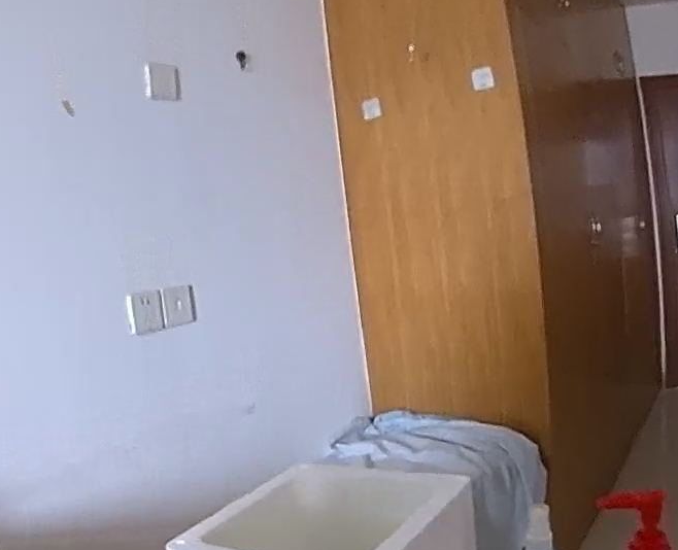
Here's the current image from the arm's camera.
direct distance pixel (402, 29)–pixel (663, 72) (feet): 8.5
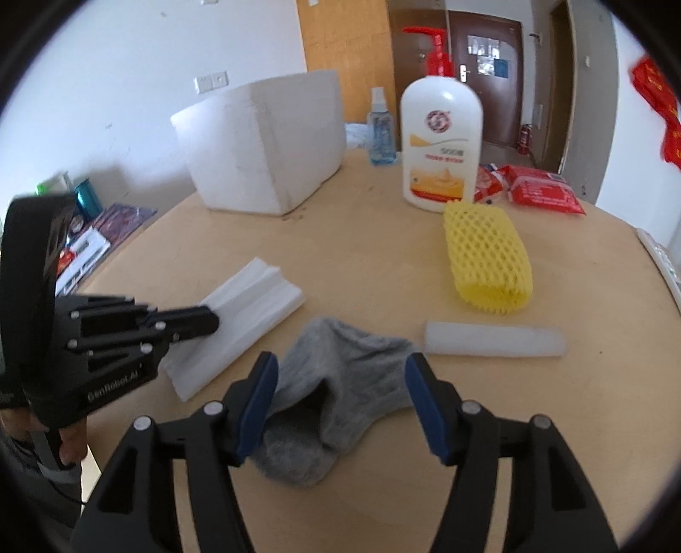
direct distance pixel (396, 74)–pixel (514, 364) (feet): 5.4
